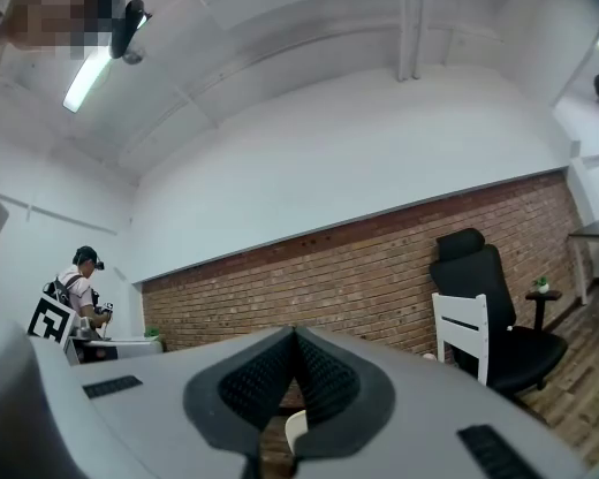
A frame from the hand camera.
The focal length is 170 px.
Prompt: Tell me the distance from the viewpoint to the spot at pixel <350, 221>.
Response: Around 117.3 cm.

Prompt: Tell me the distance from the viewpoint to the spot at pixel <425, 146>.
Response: Around 107.0 cm.

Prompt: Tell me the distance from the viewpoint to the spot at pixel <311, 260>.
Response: Around 127.6 cm.

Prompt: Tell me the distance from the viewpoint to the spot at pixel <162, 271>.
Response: Around 155.4 cm.

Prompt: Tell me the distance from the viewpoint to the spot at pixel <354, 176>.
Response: Around 118.1 cm.

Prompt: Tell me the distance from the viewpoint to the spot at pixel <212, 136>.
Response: Around 177.9 cm.

